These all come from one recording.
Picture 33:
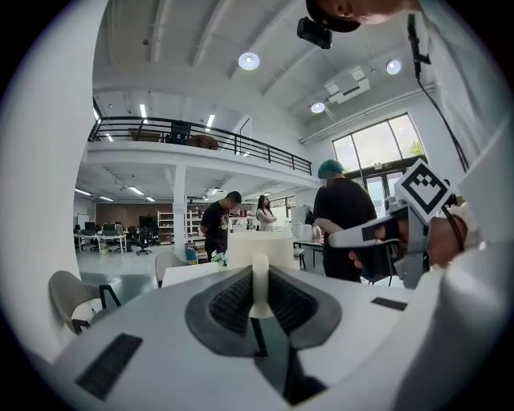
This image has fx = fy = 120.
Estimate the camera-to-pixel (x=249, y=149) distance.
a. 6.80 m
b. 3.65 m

b

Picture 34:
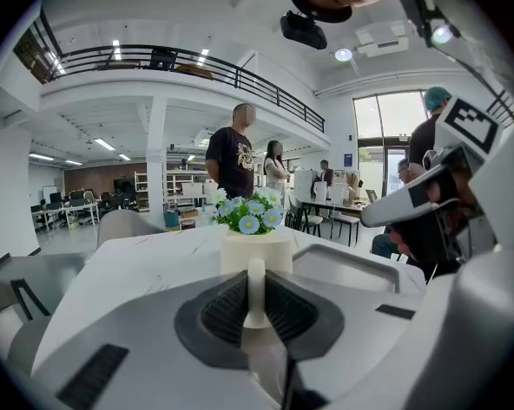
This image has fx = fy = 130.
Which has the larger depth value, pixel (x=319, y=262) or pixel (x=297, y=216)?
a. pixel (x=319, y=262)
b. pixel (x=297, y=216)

b

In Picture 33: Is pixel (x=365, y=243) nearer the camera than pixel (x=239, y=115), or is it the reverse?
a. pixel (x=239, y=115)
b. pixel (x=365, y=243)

b

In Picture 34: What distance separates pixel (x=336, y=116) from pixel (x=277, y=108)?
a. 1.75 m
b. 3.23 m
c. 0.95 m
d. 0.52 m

b

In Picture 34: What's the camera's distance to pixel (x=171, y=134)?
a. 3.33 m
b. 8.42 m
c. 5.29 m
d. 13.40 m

a

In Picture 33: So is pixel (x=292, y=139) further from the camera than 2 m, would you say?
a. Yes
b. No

a

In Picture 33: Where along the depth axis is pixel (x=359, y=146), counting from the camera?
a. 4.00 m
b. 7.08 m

a

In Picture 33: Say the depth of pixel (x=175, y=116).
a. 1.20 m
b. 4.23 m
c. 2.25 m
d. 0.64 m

b

